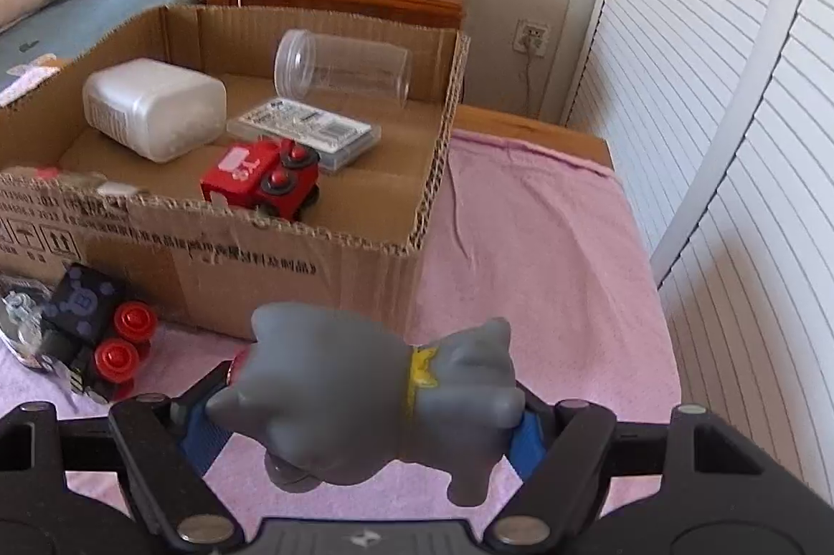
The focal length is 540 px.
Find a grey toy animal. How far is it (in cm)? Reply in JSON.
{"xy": [337, 398], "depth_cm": 10.6}
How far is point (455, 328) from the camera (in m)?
0.261
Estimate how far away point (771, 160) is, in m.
0.398
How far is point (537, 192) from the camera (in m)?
0.346
